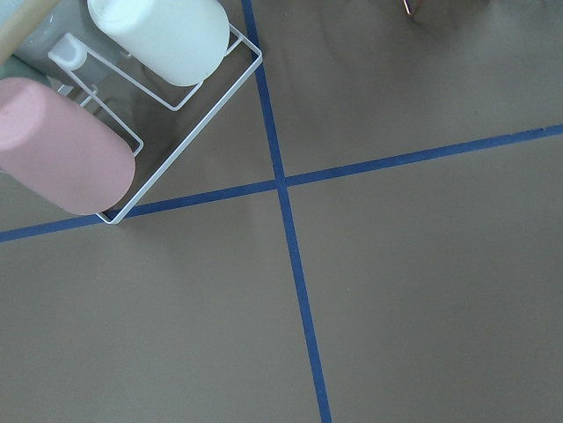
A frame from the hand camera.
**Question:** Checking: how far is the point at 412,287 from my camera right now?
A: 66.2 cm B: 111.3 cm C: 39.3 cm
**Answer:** C

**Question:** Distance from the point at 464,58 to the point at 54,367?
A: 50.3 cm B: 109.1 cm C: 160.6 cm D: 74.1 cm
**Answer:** A

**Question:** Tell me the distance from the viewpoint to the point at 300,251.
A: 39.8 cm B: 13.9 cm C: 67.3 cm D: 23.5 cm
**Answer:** A

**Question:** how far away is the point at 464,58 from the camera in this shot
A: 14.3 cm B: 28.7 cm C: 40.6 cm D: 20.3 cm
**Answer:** C

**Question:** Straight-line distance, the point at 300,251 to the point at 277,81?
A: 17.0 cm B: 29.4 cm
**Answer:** A

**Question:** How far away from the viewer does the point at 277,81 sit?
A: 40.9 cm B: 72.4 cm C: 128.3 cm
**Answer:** A

